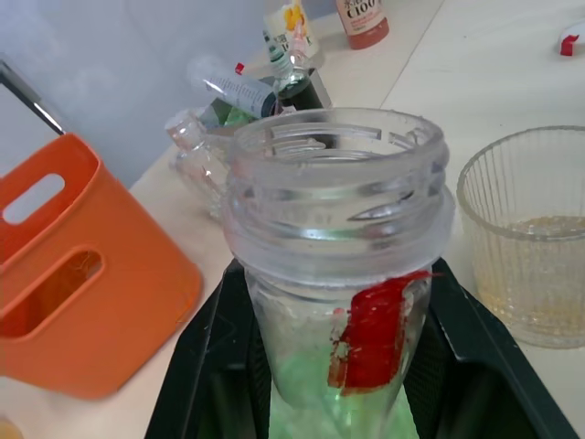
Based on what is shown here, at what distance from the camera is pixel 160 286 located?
0.30m

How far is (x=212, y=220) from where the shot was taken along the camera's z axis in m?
0.42

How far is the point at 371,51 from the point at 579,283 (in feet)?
1.53

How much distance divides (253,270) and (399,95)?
410 millimetres

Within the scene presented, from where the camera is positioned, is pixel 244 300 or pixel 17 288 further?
pixel 17 288

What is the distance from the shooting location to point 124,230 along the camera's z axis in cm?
27.4

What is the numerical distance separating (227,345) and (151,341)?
0.949ft

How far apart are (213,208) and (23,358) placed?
0.637ft

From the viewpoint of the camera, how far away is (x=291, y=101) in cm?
35.2

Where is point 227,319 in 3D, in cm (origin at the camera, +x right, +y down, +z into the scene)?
(-1.1, 1.8, 6.3)

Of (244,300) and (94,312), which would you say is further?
(94,312)

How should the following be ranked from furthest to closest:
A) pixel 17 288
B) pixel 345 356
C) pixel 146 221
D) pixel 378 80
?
pixel 378 80 → pixel 146 221 → pixel 17 288 → pixel 345 356

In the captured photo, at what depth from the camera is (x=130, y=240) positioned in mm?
279

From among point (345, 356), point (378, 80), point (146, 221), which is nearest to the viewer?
point (345, 356)

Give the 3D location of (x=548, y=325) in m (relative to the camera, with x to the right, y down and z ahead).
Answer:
(0.130, 0.054, 0.178)

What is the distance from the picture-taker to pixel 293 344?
0.06 meters

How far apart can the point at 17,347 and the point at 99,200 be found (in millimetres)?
116

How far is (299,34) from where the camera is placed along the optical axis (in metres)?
0.53

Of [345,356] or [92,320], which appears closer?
[345,356]

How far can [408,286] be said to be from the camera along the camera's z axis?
2.30 inches

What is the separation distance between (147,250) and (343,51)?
1.497 ft

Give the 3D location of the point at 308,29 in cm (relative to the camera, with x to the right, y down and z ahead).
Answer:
(2.7, -28.4, 54.0)

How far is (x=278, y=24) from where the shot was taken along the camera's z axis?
1.706 ft
